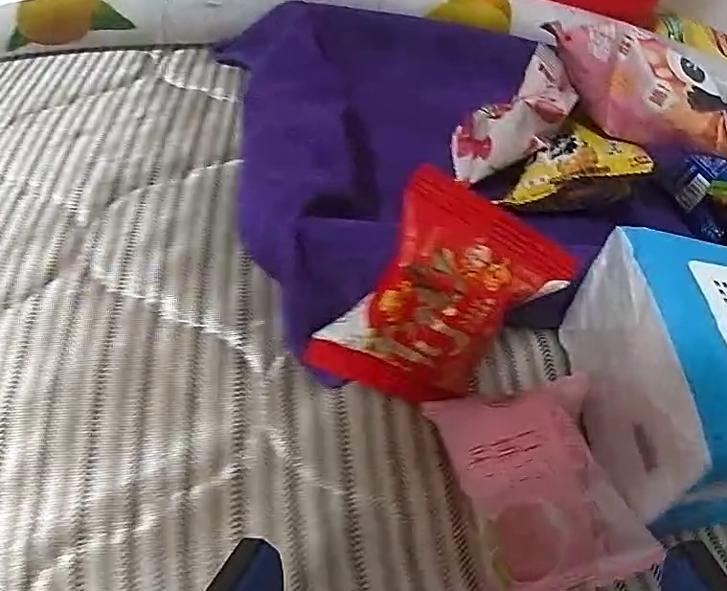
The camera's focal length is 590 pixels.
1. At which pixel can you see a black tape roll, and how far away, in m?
I can't tell, because I don't see any black tape roll.
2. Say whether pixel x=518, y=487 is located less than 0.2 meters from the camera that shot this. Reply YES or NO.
YES.
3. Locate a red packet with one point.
x=445, y=303
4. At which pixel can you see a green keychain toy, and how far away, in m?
I can't find the green keychain toy in this picture.
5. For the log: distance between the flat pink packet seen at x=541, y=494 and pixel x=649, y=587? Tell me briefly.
Looks like 0.053 meters.
